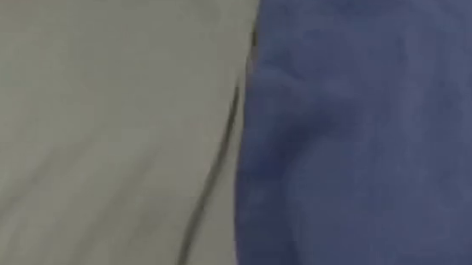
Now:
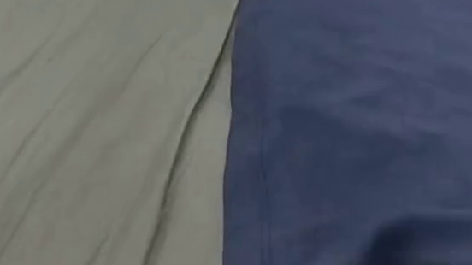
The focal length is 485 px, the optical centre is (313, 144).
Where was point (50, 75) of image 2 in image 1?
[70, 172]
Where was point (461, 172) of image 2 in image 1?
[449, 260]
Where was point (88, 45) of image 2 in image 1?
[103, 142]
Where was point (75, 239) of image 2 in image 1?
out of view
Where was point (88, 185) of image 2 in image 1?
out of view
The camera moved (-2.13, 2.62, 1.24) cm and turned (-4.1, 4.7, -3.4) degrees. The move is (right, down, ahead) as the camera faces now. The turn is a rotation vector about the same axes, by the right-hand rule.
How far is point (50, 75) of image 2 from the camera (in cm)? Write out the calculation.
Match in image 1: (70, 172)
Lens distortion: too large to triangulate
Depth by eye: about 23.3 cm
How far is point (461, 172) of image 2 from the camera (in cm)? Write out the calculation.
Match in image 1: (449, 260)
Lens distortion: too large to triangulate
Depth by eye: about 19.1 cm
